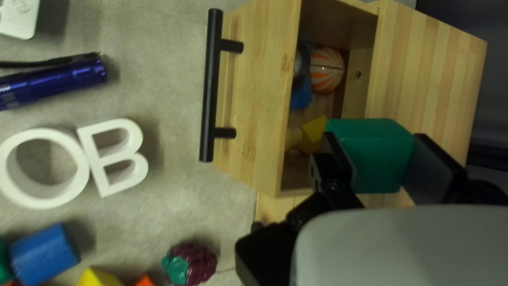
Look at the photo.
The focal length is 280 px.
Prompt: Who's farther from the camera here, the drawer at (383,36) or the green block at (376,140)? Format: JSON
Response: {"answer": "drawer"}

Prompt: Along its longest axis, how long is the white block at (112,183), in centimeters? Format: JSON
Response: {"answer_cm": 6.5}

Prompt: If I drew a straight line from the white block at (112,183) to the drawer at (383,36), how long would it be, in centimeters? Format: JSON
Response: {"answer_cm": 26.6}

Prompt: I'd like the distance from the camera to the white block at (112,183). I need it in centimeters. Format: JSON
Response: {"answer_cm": 25.7}

